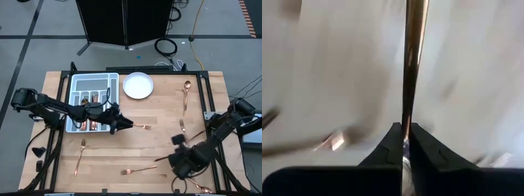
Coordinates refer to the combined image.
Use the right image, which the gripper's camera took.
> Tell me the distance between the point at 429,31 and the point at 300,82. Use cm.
13.5
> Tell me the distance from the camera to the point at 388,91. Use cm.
18.5
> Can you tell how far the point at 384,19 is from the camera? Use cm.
16.5
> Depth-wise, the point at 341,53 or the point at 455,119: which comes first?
point at 341,53
